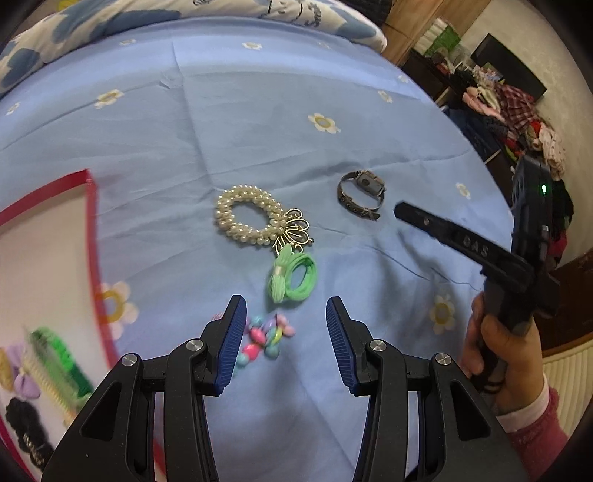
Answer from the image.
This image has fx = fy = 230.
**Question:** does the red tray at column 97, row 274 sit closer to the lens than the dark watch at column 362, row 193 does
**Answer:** yes

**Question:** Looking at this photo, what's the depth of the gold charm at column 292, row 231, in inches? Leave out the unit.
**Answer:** 8.0

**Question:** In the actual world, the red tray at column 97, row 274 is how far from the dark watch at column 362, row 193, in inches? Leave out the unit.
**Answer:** 11.3

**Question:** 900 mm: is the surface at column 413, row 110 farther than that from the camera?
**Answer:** no

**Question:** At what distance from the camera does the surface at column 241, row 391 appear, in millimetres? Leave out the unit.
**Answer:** 136

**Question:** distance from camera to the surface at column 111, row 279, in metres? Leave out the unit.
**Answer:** 0.140

